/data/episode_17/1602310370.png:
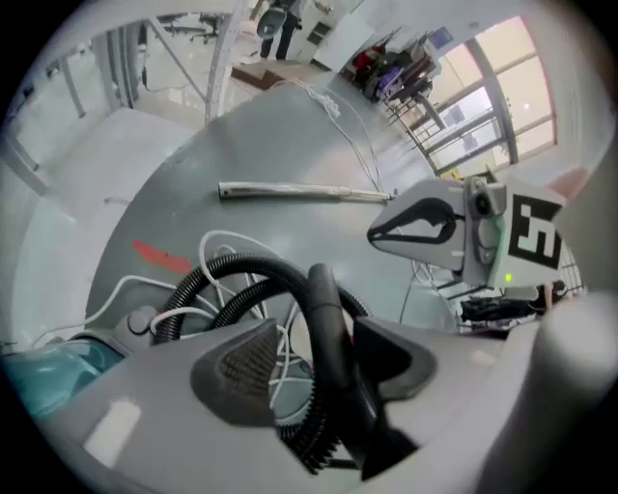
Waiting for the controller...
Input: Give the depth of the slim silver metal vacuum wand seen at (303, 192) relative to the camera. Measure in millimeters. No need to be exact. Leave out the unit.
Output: 447
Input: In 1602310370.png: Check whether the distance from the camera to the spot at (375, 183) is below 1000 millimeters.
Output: Yes
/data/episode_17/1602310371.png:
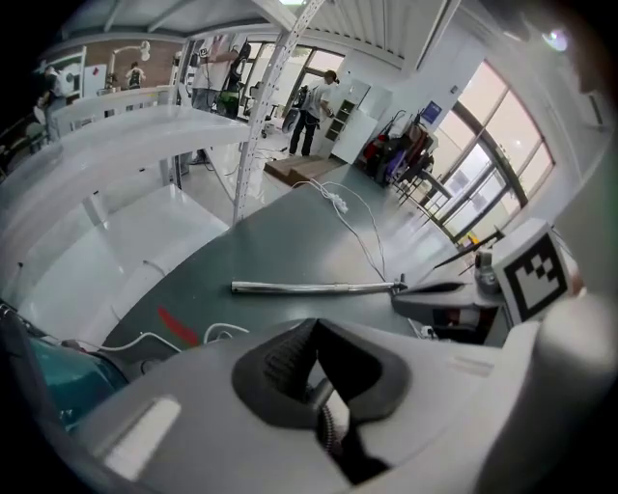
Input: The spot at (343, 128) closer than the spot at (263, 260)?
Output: No
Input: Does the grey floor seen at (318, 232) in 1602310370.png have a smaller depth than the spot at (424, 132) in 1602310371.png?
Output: Yes
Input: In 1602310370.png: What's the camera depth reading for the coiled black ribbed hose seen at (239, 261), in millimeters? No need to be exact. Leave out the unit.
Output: 226
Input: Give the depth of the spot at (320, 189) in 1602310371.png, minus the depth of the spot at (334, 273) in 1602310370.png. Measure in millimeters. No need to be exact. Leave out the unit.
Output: 708
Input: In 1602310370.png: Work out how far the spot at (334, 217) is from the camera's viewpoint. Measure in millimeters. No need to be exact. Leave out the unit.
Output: 510
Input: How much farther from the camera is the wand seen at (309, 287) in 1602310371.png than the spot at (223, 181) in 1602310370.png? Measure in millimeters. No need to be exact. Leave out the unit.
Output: 222
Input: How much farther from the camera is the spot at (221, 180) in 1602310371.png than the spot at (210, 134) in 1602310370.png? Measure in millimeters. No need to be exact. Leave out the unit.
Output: 233
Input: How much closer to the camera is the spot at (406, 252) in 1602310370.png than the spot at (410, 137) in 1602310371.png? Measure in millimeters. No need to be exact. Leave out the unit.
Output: 1921
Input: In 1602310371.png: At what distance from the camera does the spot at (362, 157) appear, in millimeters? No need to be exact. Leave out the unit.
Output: 2886
